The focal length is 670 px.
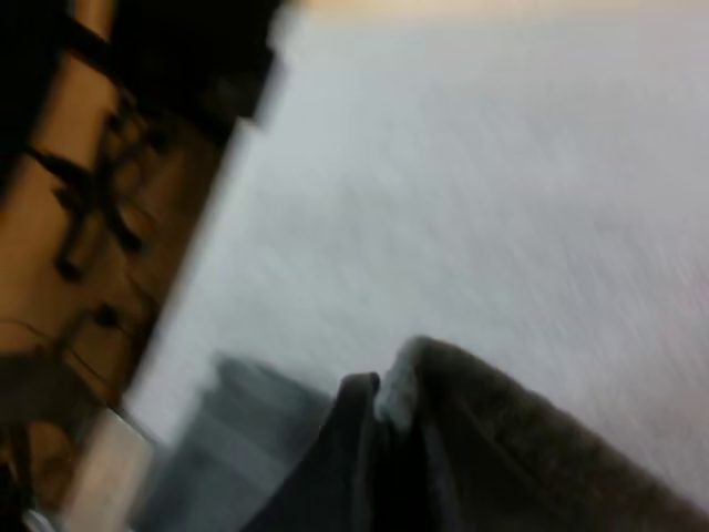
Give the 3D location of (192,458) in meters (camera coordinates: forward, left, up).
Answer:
(0.522, 0.131, -0.140)

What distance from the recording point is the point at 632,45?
41.8cm

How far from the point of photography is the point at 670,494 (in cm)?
33.0

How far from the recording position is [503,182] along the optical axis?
1.487 feet

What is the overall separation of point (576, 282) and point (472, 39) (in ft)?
0.71

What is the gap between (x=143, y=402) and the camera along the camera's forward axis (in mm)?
627

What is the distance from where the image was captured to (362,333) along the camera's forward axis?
490mm

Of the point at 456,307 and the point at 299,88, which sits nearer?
the point at 456,307

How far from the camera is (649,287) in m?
0.37

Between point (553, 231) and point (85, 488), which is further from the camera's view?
point (85, 488)

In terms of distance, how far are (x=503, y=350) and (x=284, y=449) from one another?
0.569 ft

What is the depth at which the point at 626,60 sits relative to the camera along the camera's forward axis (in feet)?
1.37

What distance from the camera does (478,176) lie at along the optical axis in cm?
46.8

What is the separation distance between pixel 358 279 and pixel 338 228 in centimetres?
5.5

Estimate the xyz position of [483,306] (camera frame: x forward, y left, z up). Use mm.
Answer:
(433, -78, -19)

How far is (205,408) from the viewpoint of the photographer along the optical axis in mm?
555

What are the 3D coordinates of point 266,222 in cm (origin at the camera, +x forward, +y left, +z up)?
(60.6, 8.6, 4.9)

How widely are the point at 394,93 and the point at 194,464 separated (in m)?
0.33

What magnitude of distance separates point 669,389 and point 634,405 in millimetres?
20

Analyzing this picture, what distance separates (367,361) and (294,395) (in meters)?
0.07
